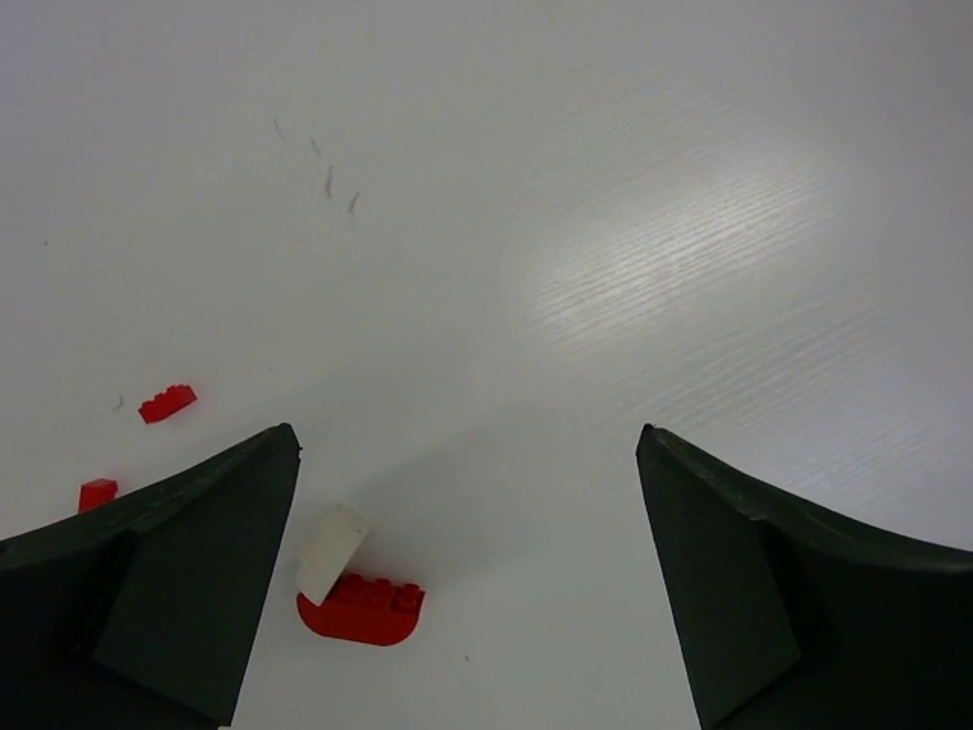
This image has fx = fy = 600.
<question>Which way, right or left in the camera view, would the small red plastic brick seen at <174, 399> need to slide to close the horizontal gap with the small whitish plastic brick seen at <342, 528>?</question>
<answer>right</answer>
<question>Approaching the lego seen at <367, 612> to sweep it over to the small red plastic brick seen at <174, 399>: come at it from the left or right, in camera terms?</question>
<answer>right</answer>
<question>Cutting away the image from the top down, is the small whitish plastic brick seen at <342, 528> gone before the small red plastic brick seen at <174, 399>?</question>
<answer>no</answer>
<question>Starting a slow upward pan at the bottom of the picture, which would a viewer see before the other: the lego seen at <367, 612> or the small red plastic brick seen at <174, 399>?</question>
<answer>the lego</answer>
